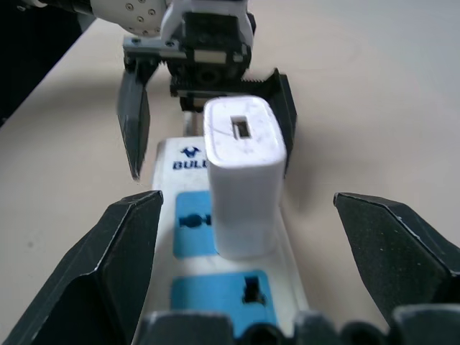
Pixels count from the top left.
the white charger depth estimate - 84 mm
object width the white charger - 22 mm
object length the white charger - 58 mm
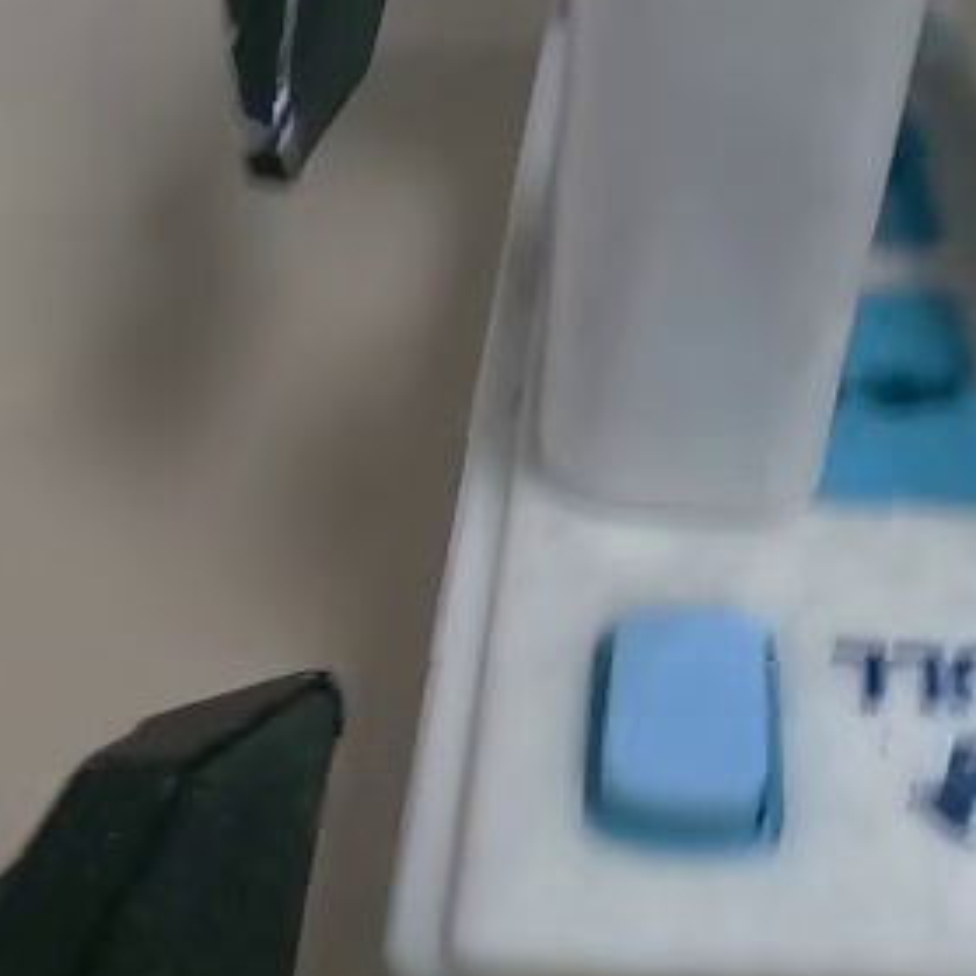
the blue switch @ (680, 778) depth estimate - 92 mm
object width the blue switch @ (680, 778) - 13 mm
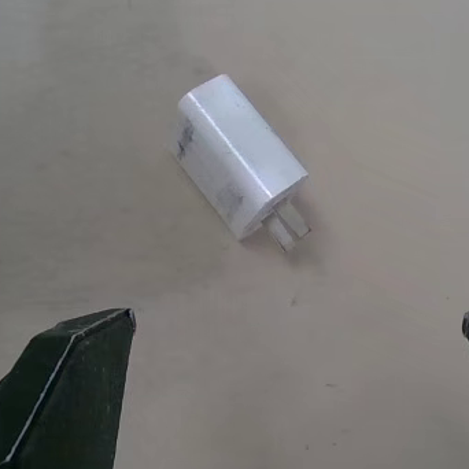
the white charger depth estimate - 179 mm
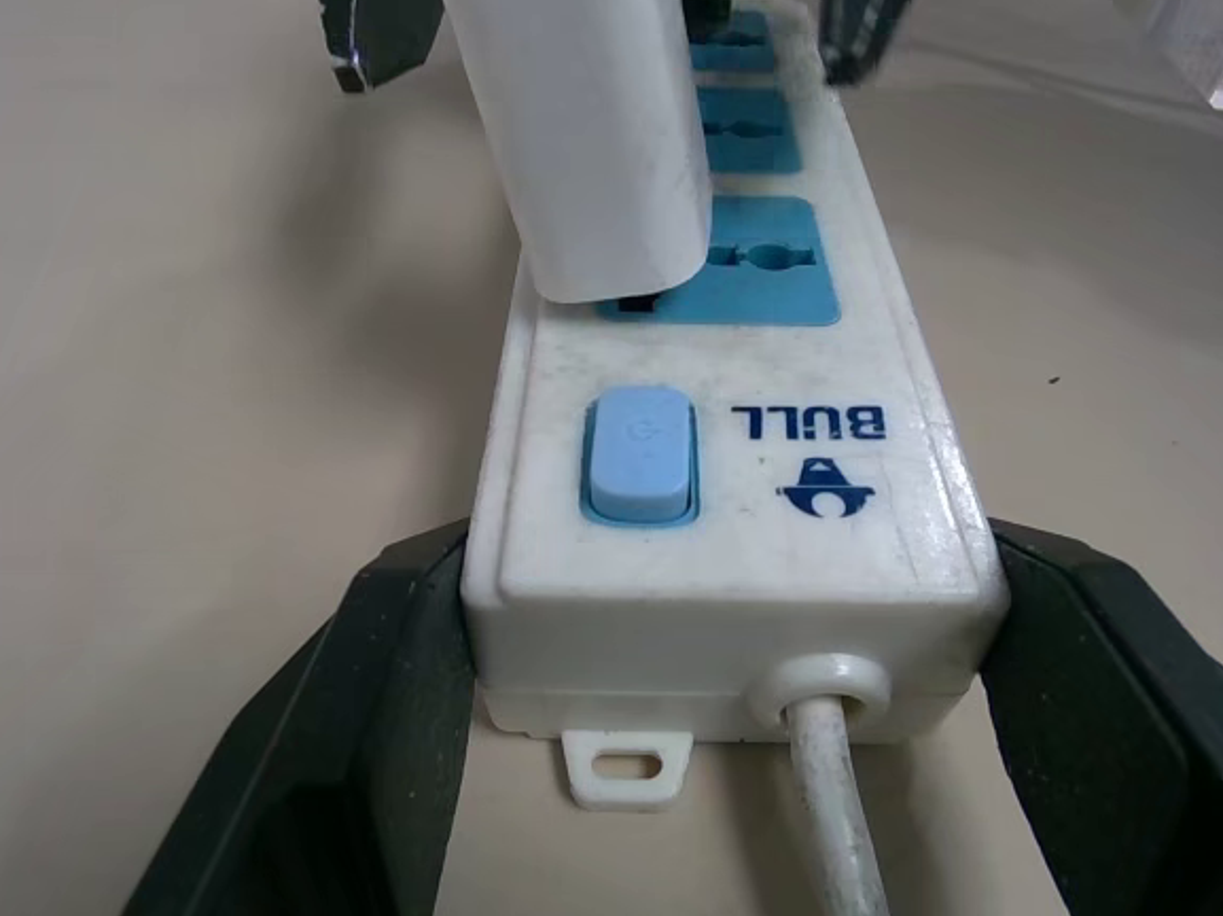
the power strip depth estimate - 89 mm
